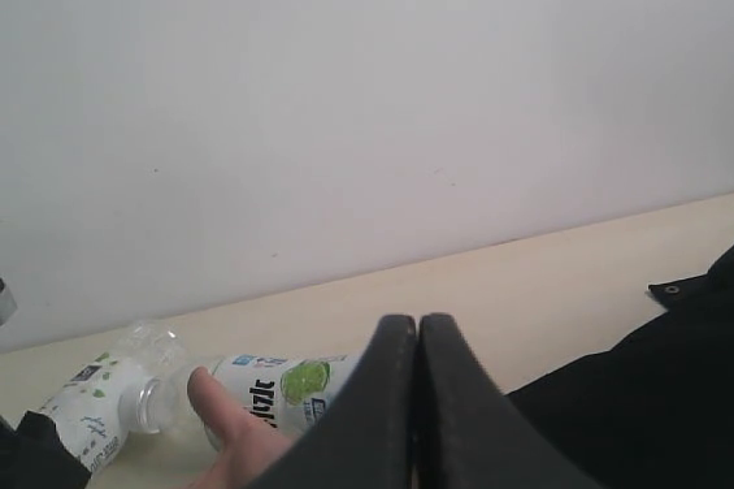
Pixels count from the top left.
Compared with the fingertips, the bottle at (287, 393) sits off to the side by eight centimetres to the left.
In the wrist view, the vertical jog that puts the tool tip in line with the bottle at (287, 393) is twenty centimetres down.
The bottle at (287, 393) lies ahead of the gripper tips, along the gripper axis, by twenty-four centimetres.
